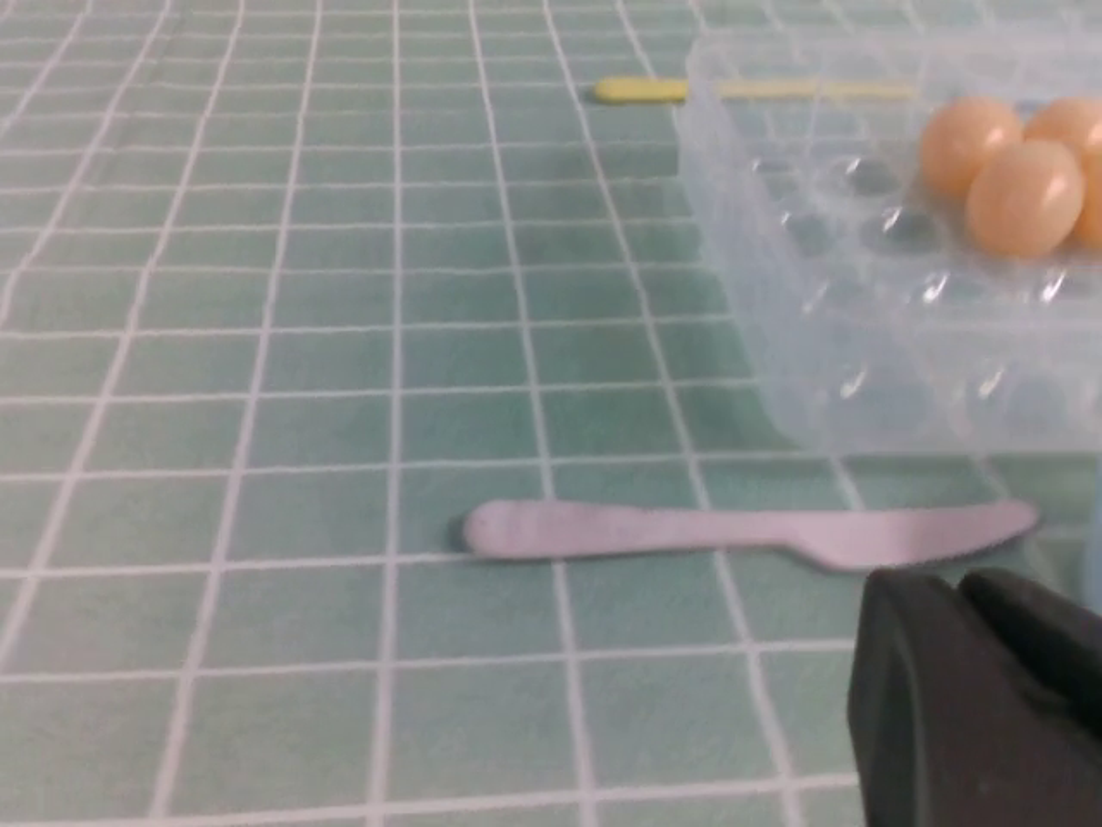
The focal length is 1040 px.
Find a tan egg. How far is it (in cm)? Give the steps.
Position in the image: (1027, 193)
Opposite edges: (1025, 142), (1025, 257)
Apparent size = 257 - 142 = 115 px
True size ≈ 4.5 cm
Distance from the camera = focal length × true size / apparent size = 1040 × 4.5 / 115 = 40.7 cm
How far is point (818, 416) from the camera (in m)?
0.331
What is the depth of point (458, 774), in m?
0.237
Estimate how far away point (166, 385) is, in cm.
35.0
